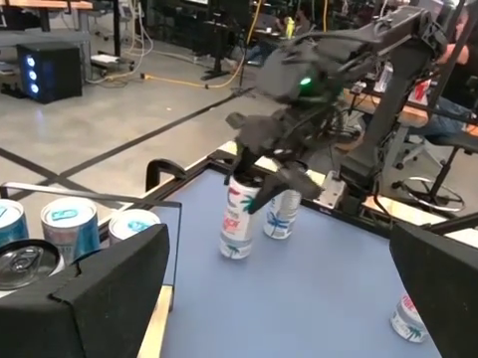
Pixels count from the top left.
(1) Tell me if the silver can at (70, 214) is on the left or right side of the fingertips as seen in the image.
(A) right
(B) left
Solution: B
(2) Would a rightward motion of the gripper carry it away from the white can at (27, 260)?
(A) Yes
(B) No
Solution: A
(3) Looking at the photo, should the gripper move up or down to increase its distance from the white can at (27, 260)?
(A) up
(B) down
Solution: A
